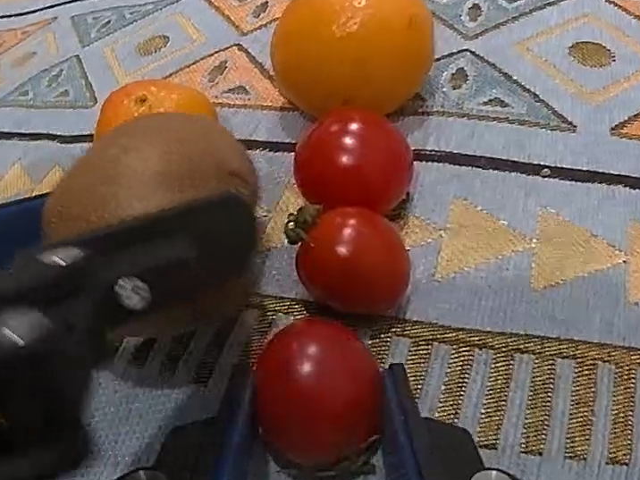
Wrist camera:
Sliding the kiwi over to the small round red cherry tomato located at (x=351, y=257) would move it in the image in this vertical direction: down.
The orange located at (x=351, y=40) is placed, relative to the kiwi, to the right in this shot.
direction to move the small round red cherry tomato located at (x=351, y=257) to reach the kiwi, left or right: left
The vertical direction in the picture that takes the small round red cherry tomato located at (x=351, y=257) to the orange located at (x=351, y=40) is up.
